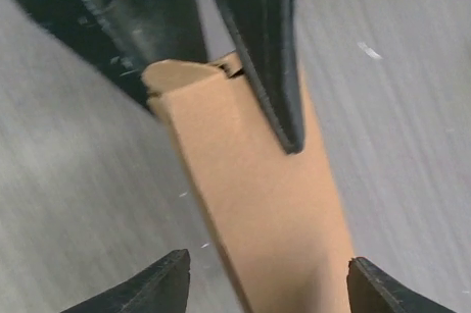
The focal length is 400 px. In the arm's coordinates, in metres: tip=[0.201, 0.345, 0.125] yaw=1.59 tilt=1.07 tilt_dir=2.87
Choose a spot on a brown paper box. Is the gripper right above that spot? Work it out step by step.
Brown paper box: at (269, 202)
Going straight down, the gripper lands at: (266, 262)
Offset right in the picture: about -0.010 m
Offset up in the picture: about 0.019 m
Picture right, in the arm's axes = (cos(yaw), sin(yaw)) = (cos(1.59), sin(1.59)) = (-0.019, 1.000)
Picture up, in the arm's axes = (-sin(yaw), cos(yaw)) = (-1.000, -0.019)
Move = offset right * picture right + offset up * picture up = -0.010 * (-0.019, 1.000) + 0.019 * (-1.000, -0.019) = (-0.019, -0.010) m
New position = tip + move = (0.201, 0.345) + (-0.019, -0.010) = (0.182, 0.335) m
Distance to move = sqrt((-0.019)^2 + (-0.010)^2) = 0.021 m
Lined up (within 0.02 m)? 0.021 >= 0.02, so no
